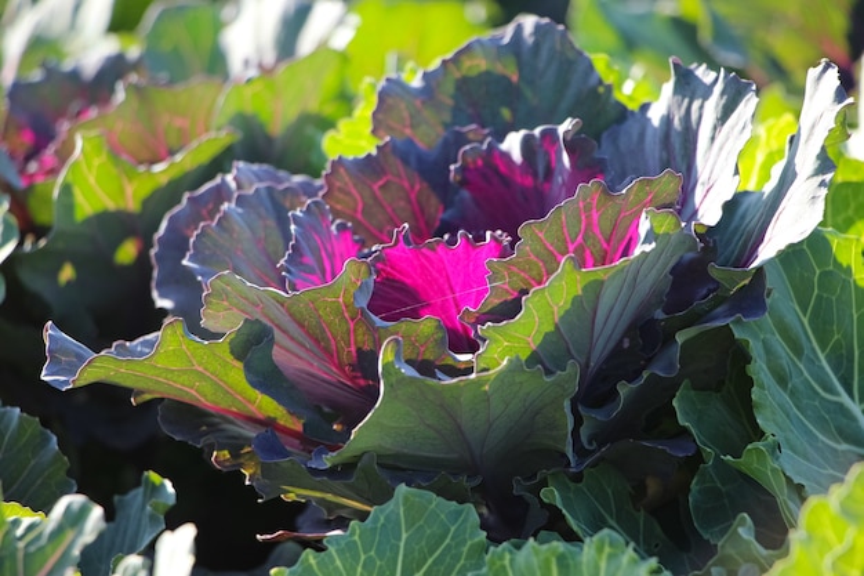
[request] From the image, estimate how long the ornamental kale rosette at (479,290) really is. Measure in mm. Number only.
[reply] 295
